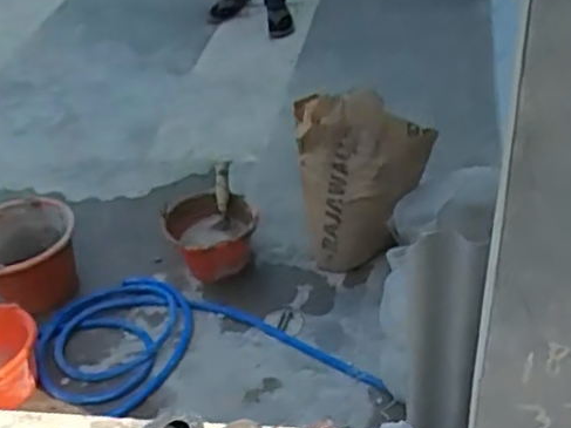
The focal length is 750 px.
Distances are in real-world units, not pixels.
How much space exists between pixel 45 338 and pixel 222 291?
45.0cm

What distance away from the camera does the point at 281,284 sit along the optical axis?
2.013 meters

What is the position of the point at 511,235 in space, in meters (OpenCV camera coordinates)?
(0.232, 0.021, 0.752)

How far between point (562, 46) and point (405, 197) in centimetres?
117.1

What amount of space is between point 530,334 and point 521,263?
0.377 feet

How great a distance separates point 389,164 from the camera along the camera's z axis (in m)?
1.734

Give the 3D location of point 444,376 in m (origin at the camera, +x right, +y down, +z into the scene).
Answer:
(0.260, 0.266, 1.190)

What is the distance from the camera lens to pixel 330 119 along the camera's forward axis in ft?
5.774

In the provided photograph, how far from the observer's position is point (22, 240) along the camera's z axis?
6.311 ft

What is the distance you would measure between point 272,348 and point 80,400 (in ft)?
1.487

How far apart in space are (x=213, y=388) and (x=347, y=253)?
1.583 ft

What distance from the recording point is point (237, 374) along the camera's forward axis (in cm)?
173.1

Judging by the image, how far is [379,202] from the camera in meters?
1.843

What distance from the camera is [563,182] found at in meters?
0.695

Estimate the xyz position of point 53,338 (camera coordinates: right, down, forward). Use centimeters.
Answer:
(-56.1, 30.7, 189.0)

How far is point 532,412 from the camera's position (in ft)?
3.047

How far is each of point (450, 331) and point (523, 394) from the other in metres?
0.223

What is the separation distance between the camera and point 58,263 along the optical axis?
2.005 m
